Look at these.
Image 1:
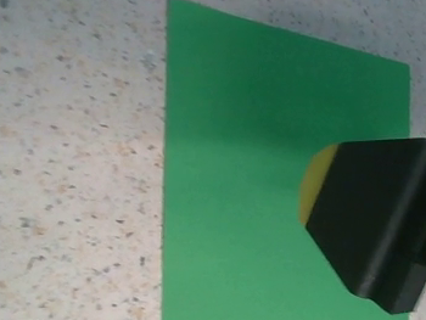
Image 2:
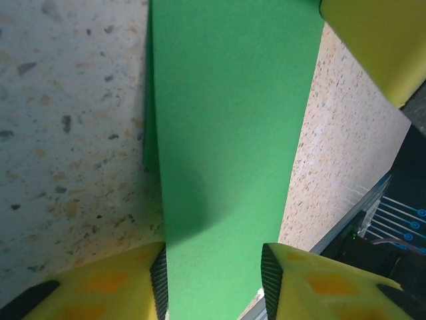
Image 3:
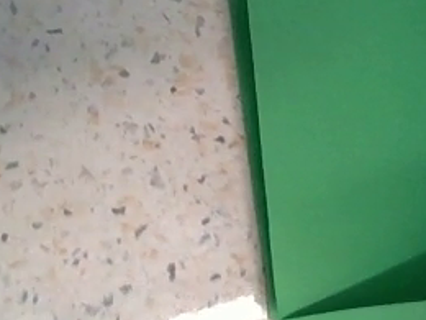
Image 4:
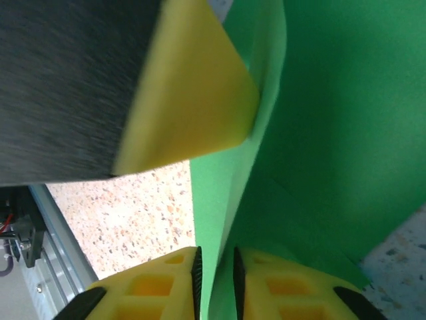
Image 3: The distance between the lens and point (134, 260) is 16.2 cm.
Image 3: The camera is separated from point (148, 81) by 15.6 cm.
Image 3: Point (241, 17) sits 16.4 cm from the camera.
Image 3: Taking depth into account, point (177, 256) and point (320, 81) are 6.1 cm apart.
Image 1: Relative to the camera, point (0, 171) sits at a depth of 20.1 cm.
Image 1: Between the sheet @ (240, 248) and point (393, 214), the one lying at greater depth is the sheet @ (240, 248).
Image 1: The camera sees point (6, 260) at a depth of 20.0 cm.
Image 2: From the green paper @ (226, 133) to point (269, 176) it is 4.8 cm.
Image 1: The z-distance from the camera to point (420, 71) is 34.7 cm.
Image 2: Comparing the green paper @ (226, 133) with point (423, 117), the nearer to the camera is point (423, 117).
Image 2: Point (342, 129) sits 21.7 cm from the camera.
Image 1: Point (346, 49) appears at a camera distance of 30.5 cm.
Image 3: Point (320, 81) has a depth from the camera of 17.4 cm.
